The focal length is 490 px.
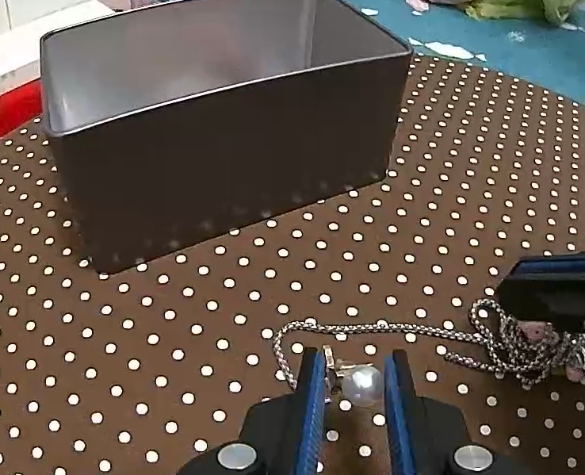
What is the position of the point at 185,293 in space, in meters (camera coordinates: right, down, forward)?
(-0.041, 0.021, 0.184)

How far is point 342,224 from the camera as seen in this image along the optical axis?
8.32 inches

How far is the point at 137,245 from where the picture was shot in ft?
0.61

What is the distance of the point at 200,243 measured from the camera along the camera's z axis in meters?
0.20

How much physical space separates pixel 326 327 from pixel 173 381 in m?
0.06

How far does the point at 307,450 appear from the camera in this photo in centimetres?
8.3

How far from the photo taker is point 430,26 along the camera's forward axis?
105.0 cm

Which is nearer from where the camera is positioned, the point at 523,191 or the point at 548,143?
the point at 523,191

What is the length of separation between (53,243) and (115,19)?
0.11 metres

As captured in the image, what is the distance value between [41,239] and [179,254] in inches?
2.65

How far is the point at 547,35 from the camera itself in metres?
1.11

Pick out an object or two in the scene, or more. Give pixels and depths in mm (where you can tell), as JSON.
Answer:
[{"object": "open grey metal tin", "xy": [226, 176], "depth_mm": 184}, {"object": "teal sheet", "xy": [511, 39], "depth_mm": 1055}, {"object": "pearl earring", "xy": [365, 386]}, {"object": "silver chain necklace", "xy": [377, 331]}]

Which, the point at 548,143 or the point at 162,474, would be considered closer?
the point at 162,474

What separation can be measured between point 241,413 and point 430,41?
1023mm

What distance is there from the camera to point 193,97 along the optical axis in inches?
6.01

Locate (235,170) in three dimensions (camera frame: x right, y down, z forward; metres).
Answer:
(-0.022, -0.026, 0.184)

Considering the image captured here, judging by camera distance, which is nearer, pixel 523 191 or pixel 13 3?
pixel 523 191

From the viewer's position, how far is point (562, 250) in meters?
0.20
